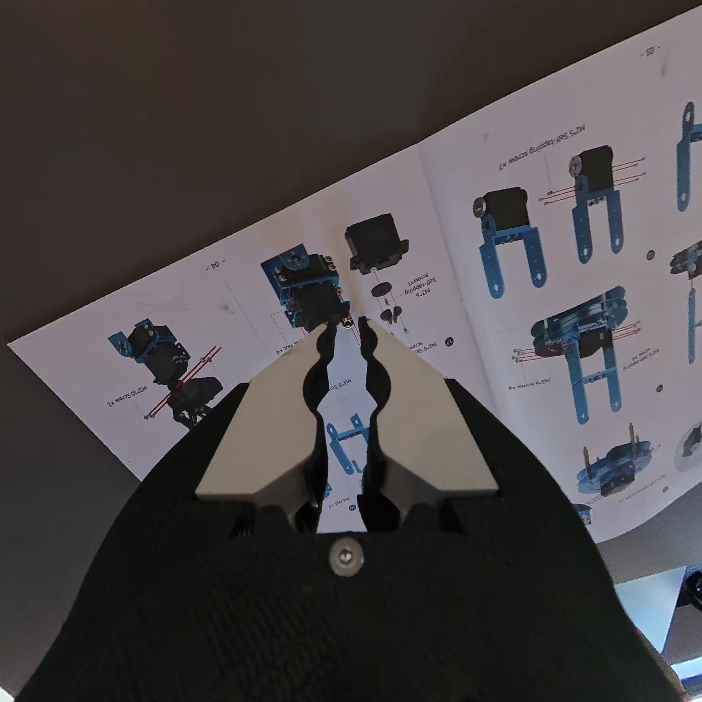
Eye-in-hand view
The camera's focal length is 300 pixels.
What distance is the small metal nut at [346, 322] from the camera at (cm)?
15.5 cm

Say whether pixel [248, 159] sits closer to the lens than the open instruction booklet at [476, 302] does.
yes

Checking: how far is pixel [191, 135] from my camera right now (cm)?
12.1 cm

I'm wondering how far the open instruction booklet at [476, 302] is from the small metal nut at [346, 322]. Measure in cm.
6.9 cm

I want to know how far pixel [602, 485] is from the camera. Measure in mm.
198 mm

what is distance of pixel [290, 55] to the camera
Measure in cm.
11.6 cm

